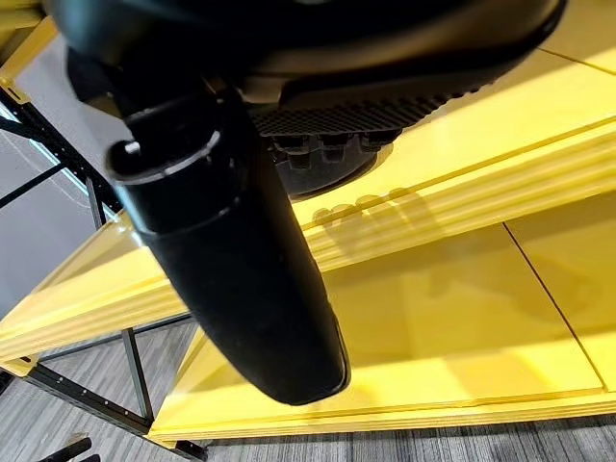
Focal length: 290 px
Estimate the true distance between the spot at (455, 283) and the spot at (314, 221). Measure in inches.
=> 16.1 inches.
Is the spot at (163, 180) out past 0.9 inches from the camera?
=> Yes.
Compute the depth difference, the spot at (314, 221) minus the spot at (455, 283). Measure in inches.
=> -12.2 inches.
